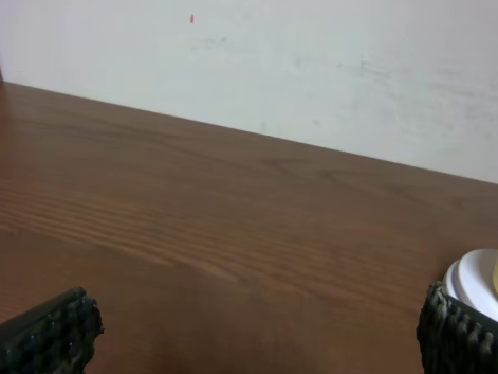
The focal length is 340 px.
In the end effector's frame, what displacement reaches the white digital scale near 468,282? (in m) Right: 0.192 m / down: 0.141 m / forward: 0.175 m
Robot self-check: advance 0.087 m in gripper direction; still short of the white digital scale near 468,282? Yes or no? Yes
